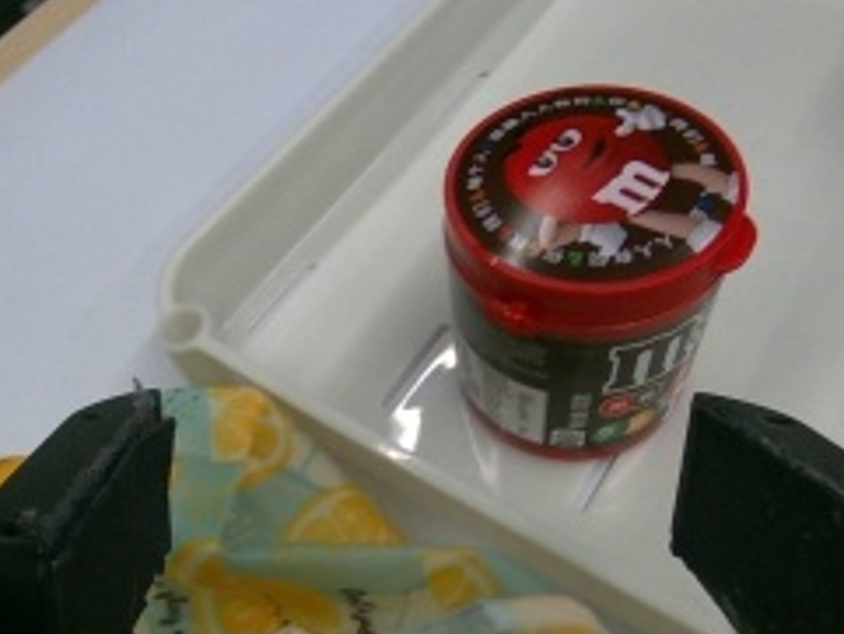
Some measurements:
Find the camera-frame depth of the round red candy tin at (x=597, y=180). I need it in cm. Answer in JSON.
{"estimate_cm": 16.1}
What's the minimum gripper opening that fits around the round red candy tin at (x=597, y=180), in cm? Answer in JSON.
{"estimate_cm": 5.7}
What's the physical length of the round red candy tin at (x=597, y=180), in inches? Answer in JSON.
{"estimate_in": 3.6}
